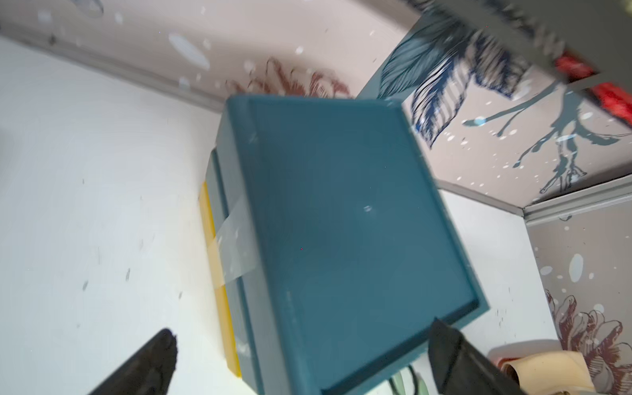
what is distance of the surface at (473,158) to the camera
roughly 25.2 inches

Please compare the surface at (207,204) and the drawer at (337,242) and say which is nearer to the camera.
the drawer at (337,242)

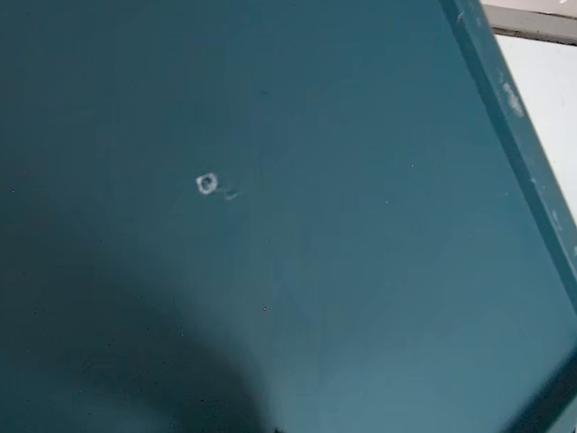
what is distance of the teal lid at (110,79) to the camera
roughly 3.5 inches

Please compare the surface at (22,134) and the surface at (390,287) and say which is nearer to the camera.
the surface at (22,134)

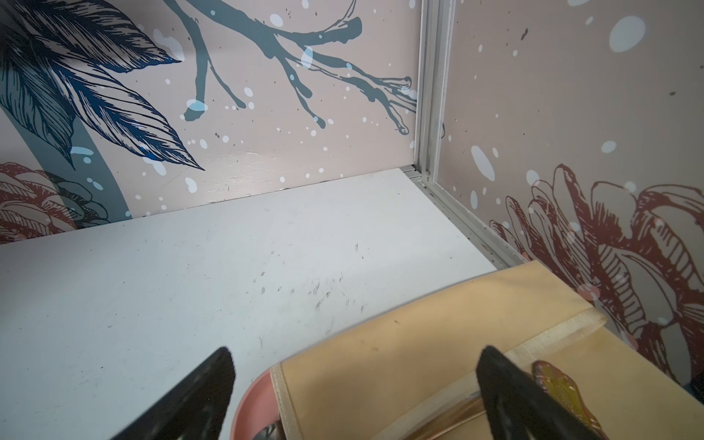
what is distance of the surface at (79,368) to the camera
roughly 8.4 inches

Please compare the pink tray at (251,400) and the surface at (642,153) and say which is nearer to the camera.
the pink tray at (251,400)

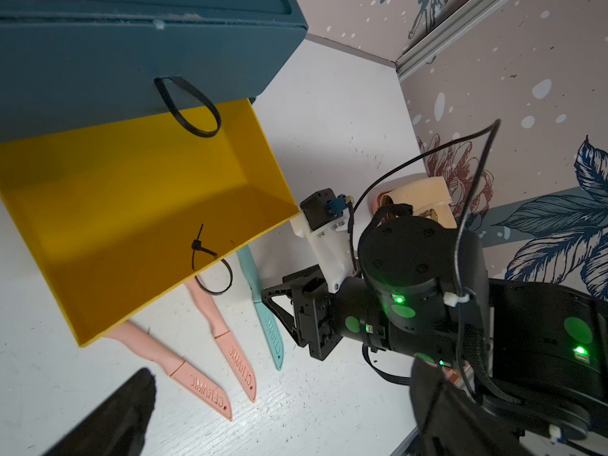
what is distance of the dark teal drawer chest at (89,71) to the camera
roughly 4.7 inches

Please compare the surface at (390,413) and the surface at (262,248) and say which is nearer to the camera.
the surface at (262,248)

